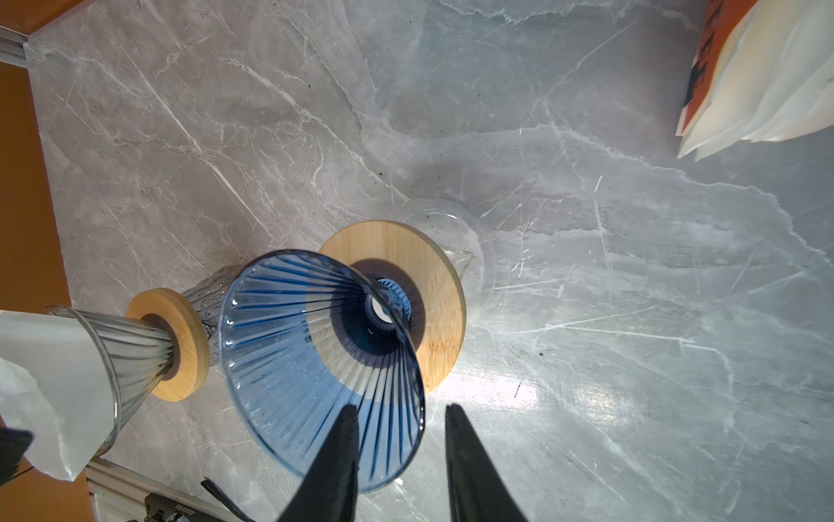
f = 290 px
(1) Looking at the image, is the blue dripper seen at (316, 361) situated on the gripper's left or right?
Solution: Left
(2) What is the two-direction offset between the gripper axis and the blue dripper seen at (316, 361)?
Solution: Left: 48 mm and down: 34 mm
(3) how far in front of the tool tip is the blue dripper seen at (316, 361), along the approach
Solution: About 57 mm
